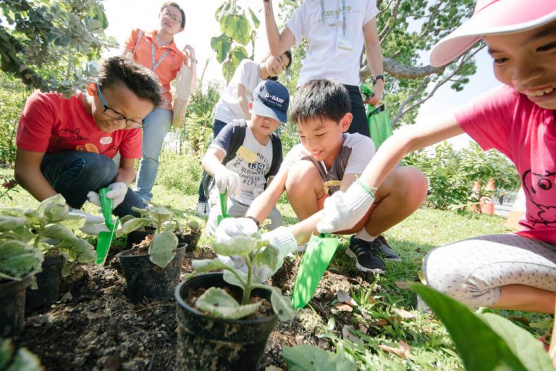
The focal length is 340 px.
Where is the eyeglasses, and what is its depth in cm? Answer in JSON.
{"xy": [117, 114], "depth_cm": 87.0}
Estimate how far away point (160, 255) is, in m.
0.614
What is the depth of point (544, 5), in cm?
48.9
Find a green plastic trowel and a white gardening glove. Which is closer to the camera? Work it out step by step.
Green plastic trowel: pixel (313, 268), depth ≈ 69.2 cm
White gardening glove: pixel (345, 209), depth ≈ 76.1 cm
Compare the depths: 69.2 < 76.1
Closer to the camera: green plastic trowel
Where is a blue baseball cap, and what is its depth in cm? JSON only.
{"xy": [271, 100], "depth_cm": 116.3}
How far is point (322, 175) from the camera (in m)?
1.042
